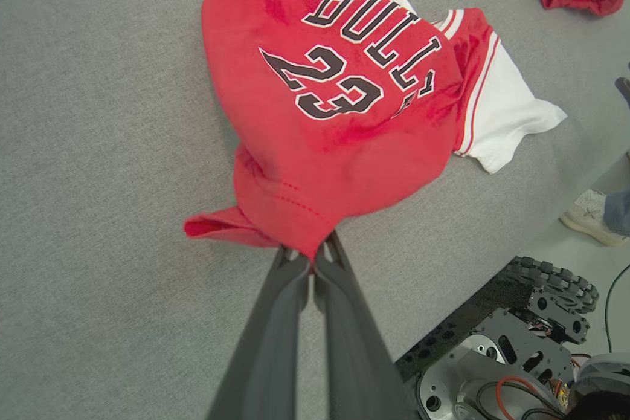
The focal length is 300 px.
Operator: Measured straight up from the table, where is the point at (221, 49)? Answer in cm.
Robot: Measured up from the table, the point at (221, 49) is at 1.6 centimeters.
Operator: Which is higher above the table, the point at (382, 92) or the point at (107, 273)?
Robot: The one that's higher is the point at (382, 92).
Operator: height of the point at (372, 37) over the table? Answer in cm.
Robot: The point at (372, 37) is 3.7 centimeters above the table.
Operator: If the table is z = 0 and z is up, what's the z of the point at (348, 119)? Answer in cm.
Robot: Relative to the table, the height of the point at (348, 119) is 3.6 centimeters.
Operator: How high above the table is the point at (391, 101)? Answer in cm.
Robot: Measured up from the table, the point at (391, 101) is at 3.6 centimeters.
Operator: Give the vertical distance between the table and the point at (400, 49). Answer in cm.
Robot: Measured up from the table, the point at (400, 49) is at 4.3 centimeters.
